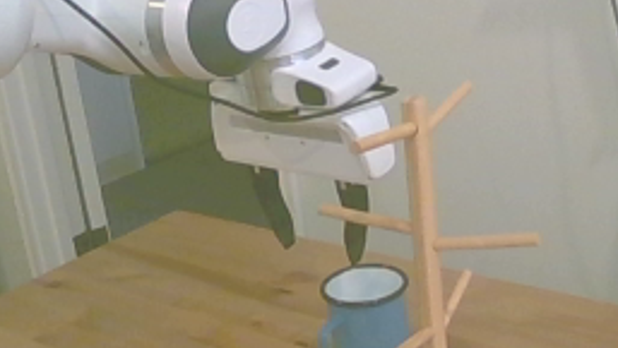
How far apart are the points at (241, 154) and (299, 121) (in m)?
0.095
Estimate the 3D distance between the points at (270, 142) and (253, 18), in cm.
18.0
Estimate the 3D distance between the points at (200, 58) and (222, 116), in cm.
19.6
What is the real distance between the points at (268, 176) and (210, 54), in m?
0.228
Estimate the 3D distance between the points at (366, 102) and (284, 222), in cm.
18.9
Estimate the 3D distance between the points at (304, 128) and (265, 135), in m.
0.051
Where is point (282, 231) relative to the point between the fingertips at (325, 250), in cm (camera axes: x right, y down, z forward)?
-4.4, -1.7, 1.2
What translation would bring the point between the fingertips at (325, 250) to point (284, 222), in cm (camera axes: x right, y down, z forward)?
-4.1, -2.7, 1.1
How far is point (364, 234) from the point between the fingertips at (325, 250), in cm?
5.7
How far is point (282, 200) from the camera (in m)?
0.950
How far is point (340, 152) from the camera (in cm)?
84.8
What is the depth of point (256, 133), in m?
0.910
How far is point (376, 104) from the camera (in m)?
0.837
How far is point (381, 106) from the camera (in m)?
0.839
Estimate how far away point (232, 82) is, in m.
0.924
